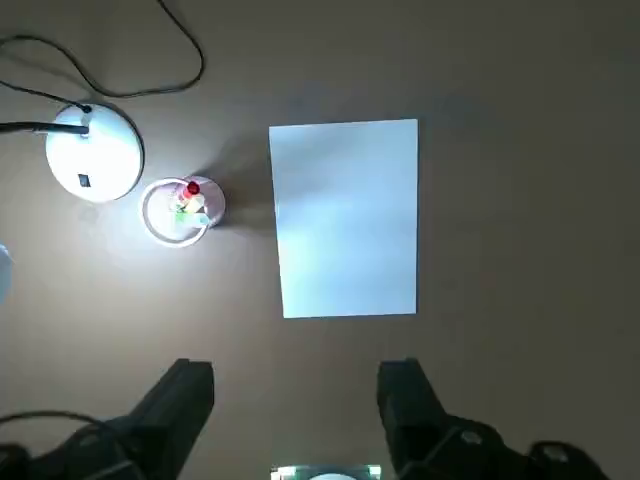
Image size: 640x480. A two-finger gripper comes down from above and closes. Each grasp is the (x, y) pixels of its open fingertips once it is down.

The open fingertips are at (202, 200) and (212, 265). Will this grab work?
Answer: No

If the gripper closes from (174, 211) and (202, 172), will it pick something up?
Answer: Yes

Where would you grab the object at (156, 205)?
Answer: [[195, 174], [206, 243]]

